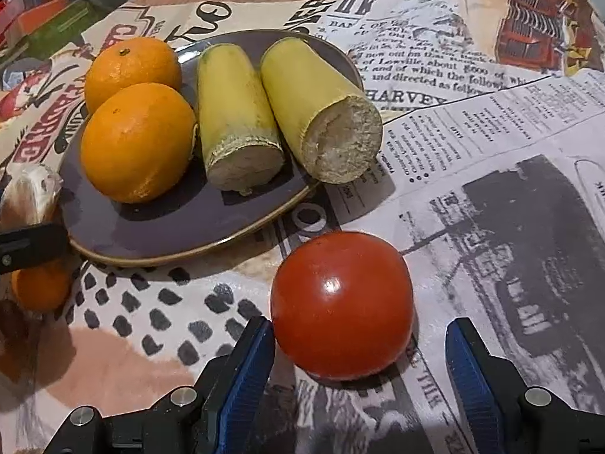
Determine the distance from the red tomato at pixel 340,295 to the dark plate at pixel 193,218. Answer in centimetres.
About 9.1 cm, straight-line.
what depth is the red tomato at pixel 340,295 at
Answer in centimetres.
Close to 10.2 cm.
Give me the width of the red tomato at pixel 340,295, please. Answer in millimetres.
It's about 44 mm across.
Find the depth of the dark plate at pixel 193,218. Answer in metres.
Maybe 0.154 m.
